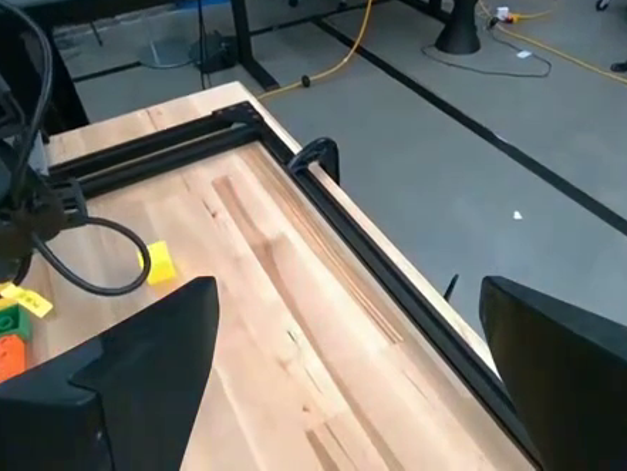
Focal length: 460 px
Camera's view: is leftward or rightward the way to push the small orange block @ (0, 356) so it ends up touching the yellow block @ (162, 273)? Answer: Rightward.
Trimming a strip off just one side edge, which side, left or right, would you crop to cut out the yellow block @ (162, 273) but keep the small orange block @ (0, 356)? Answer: Right.
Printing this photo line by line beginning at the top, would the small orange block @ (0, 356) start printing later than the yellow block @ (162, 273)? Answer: Yes.
